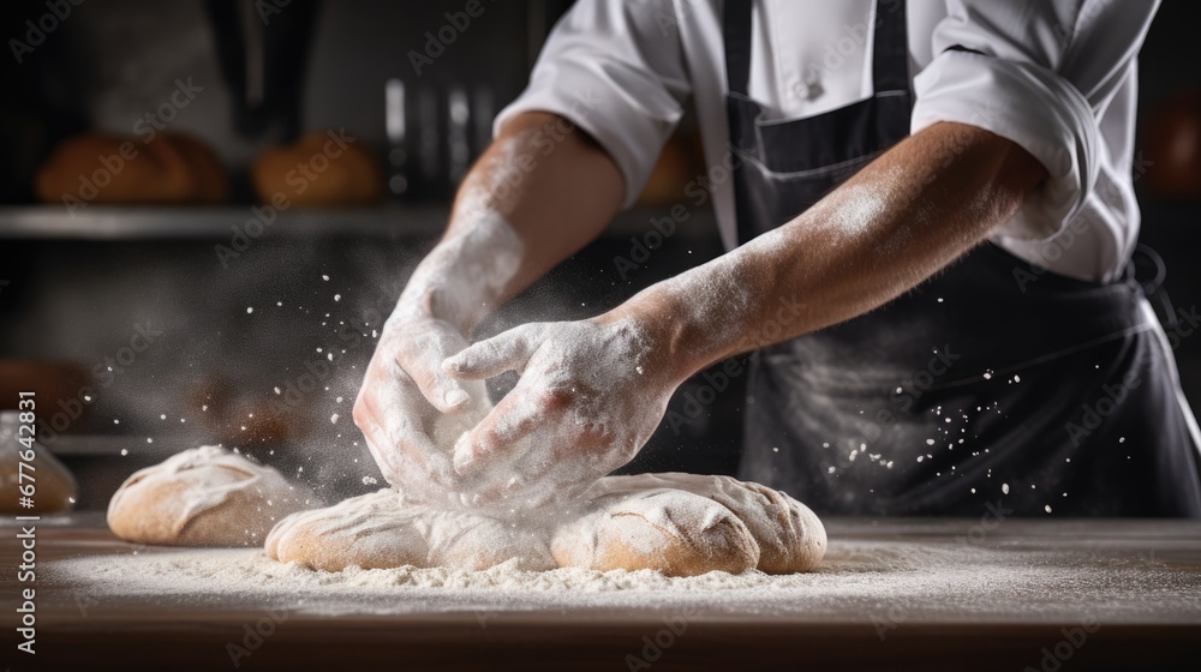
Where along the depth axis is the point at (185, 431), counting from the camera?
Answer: It's roughly 126.5 cm from the lens.
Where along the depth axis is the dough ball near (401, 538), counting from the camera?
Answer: It's roughly 105.5 cm from the lens.
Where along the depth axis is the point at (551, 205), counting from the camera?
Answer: It's roughly 139.8 cm from the lens.
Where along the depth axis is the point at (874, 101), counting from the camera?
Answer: It's roughly 140.7 cm from the lens.
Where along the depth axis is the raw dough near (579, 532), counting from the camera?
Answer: It's roughly 105.4 cm from the lens.
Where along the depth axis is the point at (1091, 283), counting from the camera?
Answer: It's roughly 145.1 cm from the lens.
